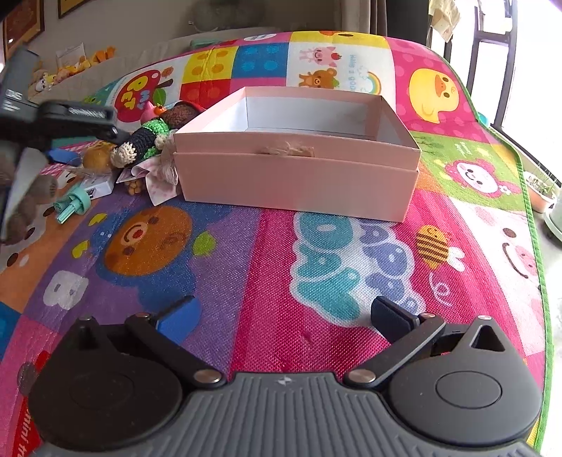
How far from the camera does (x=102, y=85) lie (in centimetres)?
94.1

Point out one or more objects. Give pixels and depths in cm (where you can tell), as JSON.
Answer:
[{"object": "colourful mat", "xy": [281, 274], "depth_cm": 17.3}, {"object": "teal round gadget", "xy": [71, 206], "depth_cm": 21.2}, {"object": "plant pot", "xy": [542, 193]}, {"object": "pink box", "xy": [299, 175], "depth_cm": 19.1}, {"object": "small white box", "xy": [96, 186], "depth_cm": 24.2}]

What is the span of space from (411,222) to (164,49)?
125.6cm

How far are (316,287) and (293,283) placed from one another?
1.5cm

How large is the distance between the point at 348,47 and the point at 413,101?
15.9 cm

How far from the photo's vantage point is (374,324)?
13.5 centimetres

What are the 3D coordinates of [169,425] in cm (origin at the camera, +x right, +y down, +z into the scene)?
(-2.3, 3.7, 3.8)

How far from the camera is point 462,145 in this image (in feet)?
1.178

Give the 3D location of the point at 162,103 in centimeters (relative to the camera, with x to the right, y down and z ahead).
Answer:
(-23.5, -25.8, 41.6)

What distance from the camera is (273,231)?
20.4cm

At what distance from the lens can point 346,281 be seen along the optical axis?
168 millimetres

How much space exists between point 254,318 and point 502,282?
203mm

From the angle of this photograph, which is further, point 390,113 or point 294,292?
point 390,113

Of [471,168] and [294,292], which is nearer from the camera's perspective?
[294,292]

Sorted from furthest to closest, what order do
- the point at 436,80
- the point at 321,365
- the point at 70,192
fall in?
the point at 436,80, the point at 70,192, the point at 321,365

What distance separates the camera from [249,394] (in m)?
0.051

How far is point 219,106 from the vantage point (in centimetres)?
26.1

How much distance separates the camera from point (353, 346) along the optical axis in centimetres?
13.3
